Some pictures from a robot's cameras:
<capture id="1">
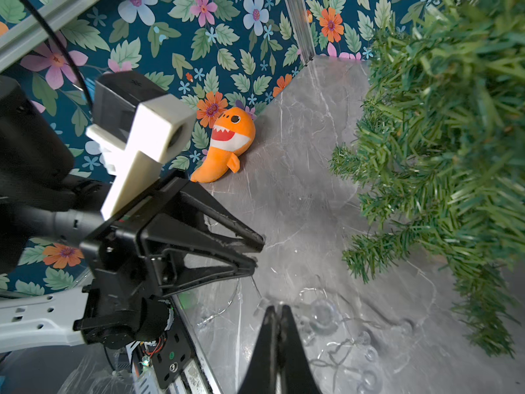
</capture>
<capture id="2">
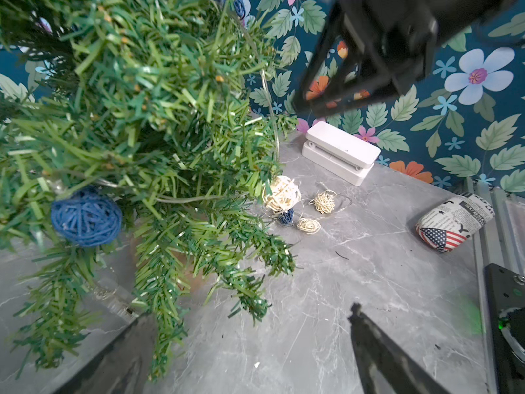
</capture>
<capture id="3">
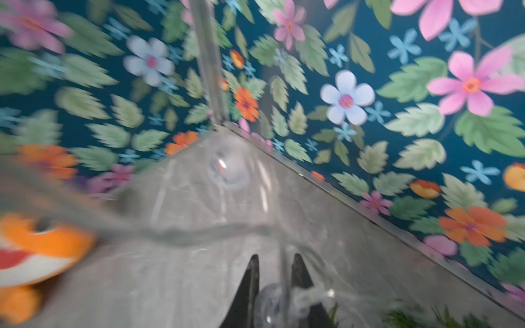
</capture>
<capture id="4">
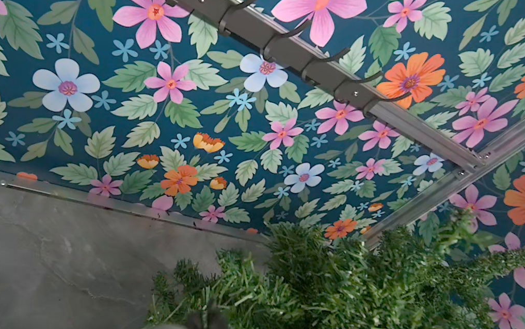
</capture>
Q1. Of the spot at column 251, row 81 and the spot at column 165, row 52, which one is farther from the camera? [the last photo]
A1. The spot at column 251, row 81 is further away.

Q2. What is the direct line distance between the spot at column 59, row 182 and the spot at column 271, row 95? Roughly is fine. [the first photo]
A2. 69 centimetres or so.

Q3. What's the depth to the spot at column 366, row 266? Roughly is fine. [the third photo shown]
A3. 32 centimetres.

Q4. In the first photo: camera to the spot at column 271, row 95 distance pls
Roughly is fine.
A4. Maybe 75 centimetres.

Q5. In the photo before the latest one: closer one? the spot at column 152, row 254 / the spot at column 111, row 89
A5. Pretty sure it's the spot at column 152, row 254.

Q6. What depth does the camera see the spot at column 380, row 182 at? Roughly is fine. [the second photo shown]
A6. 47 centimetres.

